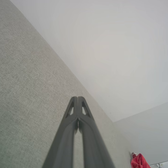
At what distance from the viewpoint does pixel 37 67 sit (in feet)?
0.871

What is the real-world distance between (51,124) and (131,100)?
64.1 cm

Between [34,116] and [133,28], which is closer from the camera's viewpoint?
[34,116]

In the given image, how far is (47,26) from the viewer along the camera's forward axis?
542mm

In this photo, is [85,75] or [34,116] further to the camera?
[85,75]

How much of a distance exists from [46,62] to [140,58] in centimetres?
49.0

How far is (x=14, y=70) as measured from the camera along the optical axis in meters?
0.205

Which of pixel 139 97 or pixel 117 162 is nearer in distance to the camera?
pixel 117 162

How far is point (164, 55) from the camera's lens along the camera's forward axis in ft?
1.862

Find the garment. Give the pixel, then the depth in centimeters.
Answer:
(139, 161), 49.8 centimeters

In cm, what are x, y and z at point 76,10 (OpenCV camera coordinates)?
(-3.6, -32.8, 50.0)

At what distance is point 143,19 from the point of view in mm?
488

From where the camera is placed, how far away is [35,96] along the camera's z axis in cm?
21.9

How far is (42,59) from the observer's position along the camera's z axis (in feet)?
0.989

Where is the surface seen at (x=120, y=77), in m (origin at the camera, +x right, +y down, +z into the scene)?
(0.207, -0.036, 0.668)

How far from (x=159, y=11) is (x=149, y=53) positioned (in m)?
0.183

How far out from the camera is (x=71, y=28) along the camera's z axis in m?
0.541

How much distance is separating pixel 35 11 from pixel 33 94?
1.558ft
